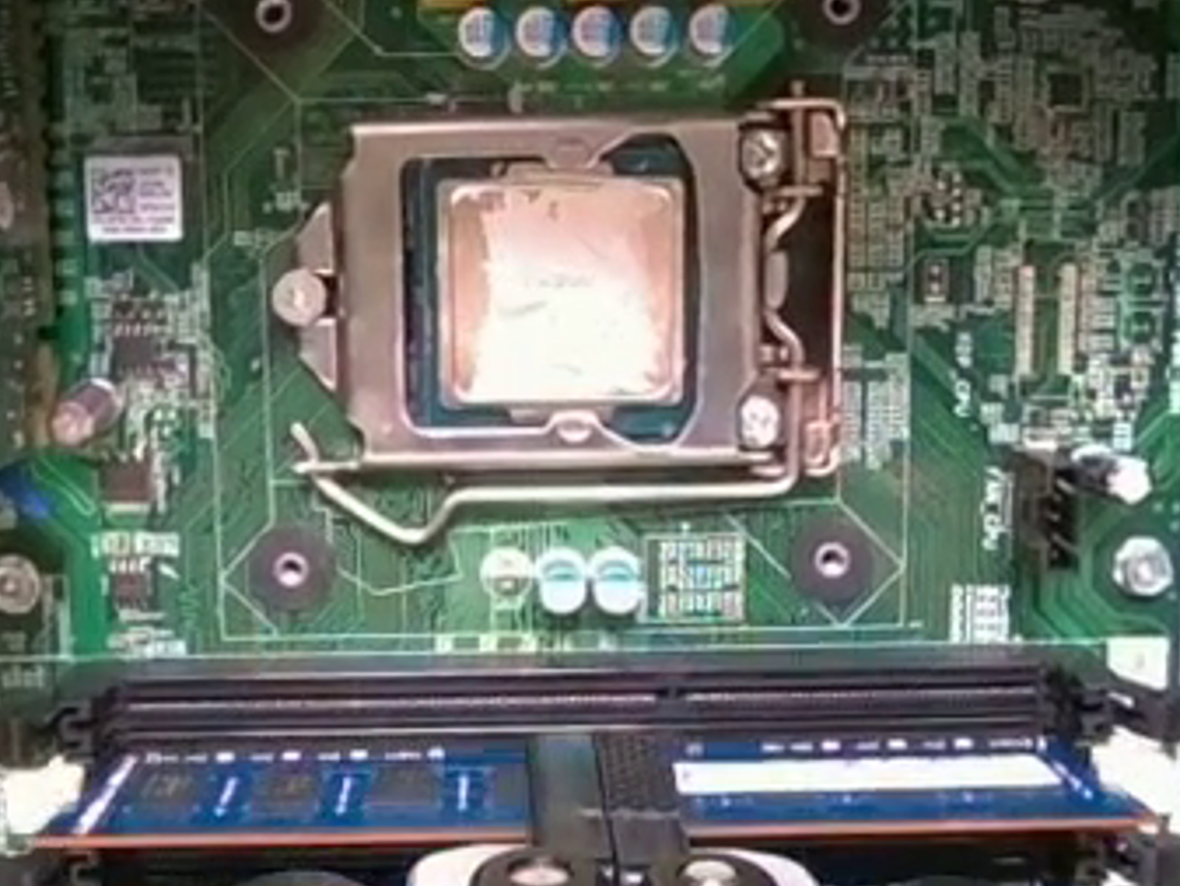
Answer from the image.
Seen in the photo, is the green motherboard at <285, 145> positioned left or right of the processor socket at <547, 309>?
left
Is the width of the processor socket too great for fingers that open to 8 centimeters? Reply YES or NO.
NO
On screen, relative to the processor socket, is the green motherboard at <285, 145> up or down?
up
